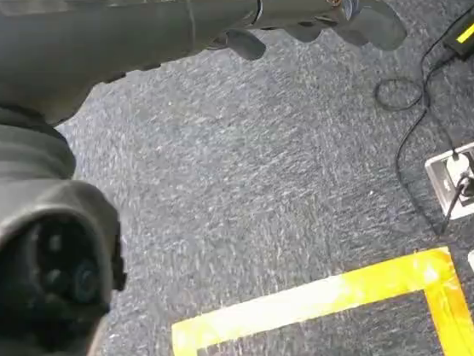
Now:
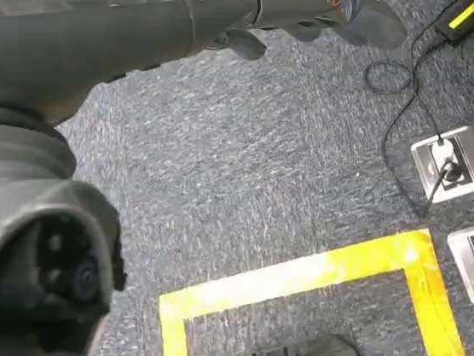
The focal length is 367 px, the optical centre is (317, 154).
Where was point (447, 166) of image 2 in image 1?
[464, 181]
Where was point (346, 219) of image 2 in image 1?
[361, 239]
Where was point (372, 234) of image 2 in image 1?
[388, 254]
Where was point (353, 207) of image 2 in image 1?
[368, 226]
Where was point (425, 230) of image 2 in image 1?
[444, 249]
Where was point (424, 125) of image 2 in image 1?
[438, 140]
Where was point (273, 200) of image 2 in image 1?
[285, 221]
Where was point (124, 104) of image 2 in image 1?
[137, 131]
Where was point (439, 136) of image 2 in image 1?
[453, 150]
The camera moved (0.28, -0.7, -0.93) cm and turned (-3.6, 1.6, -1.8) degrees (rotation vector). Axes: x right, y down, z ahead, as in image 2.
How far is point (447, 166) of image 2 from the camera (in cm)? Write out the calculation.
In image 1: (464, 181)
Lens distortion: small
Corrected for the turn = (464, 181) rotated by (3.6, -1.6, 1.8) degrees = (451, 162)
Shift in x = 451 - 447 = 4 px, too small to triangulate
Depth: about 63.8 cm
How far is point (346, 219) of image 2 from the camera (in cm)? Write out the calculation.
In image 1: (361, 239)
Lens distortion: small
Corrected for the turn = (361, 239) rotated by (3.6, -1.6, 1.8) degrees = (348, 216)
Shift in y = 216 - 219 = -3 px, too small to triangulate
Depth: about 68.0 cm
